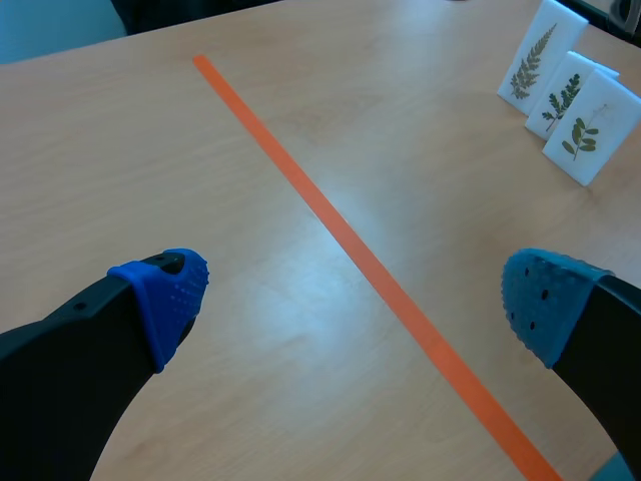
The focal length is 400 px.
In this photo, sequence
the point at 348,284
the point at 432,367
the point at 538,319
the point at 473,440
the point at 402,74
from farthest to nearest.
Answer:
the point at 402,74, the point at 348,284, the point at 432,367, the point at 473,440, the point at 538,319

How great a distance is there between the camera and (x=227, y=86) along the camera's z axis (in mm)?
455

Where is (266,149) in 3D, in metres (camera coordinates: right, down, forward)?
(-0.058, -0.100, 0.400)

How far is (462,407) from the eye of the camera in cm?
27.1

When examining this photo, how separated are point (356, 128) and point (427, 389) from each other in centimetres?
27.3

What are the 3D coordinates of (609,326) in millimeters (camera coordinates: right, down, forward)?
(55, 15, 76)

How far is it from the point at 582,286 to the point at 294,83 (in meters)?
0.440

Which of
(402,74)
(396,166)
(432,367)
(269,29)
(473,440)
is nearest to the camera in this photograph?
(473,440)

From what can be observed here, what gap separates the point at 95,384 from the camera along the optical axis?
7.3cm

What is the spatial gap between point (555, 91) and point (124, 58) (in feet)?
1.614

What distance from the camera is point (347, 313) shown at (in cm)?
30.6

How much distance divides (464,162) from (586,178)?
118mm

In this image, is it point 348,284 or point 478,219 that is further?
point 478,219

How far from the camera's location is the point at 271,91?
0.451 meters

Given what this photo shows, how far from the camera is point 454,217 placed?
1.181 ft

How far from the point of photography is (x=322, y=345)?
0.292 m

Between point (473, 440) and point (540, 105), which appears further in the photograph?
point (540, 105)

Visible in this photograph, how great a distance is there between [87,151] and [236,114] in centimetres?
15.4

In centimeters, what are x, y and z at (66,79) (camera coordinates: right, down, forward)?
(-29.9, -19.6, 45.2)

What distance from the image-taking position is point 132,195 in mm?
361

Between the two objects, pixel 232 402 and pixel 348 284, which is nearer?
pixel 232 402

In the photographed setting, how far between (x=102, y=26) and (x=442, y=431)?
1.039 meters

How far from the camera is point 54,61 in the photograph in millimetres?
470
